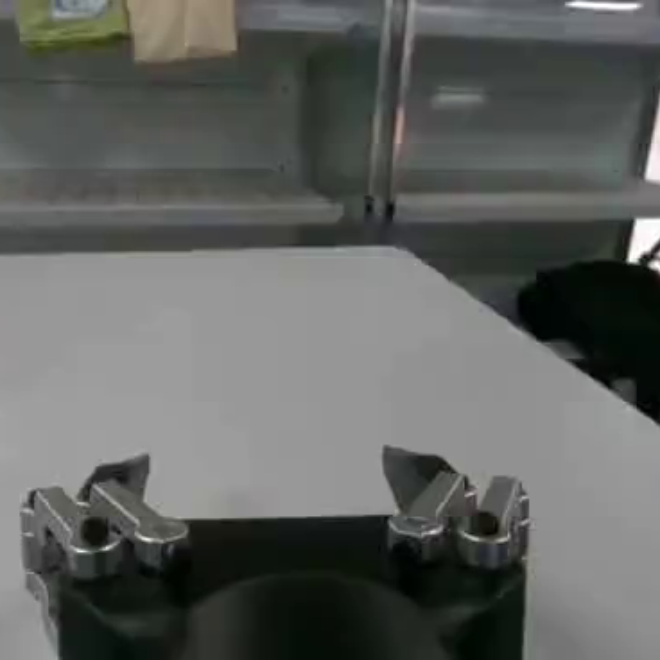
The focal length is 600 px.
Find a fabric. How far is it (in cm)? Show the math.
Position in the image: (183, 27)
Endpoints: (131, 31), (235, 31)
Apparent size = 235 - 131 = 104 px
True size: about 18.6 cm
Distance = focal length * true size / apparent size = 600 * 18.6 / 104 = 107.3 cm
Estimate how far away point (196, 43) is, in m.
1.07
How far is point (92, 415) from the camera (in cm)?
35.5
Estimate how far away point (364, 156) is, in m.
1.13
